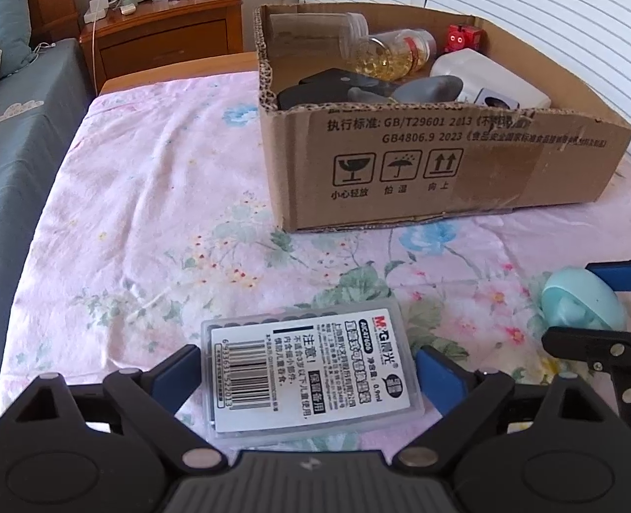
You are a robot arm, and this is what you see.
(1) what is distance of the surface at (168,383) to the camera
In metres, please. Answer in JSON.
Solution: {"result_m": 0.108}
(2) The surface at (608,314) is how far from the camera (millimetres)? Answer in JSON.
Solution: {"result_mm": 144}
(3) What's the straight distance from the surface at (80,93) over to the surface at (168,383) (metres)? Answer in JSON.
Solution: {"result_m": 0.976}
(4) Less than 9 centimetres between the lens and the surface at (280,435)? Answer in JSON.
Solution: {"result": false}
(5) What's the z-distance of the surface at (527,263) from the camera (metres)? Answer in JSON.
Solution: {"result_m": 0.197}
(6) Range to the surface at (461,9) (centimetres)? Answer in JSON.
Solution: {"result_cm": 57.0}
